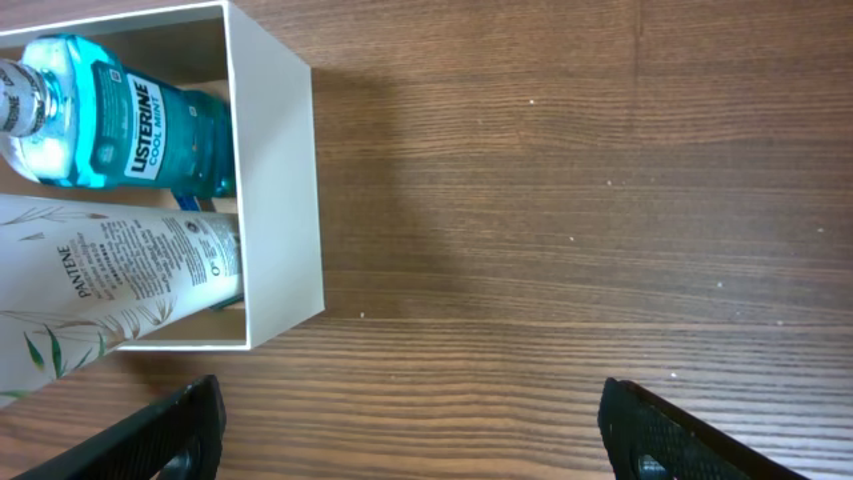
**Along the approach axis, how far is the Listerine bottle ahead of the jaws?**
That'd be 5.8 inches.

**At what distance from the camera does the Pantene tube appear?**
The Pantene tube sits about 6.9 inches away.

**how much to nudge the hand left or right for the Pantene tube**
Estimate: 5.0 inches to the left.

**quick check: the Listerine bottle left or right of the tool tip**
Left!

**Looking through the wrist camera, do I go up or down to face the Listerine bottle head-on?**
Shift up.

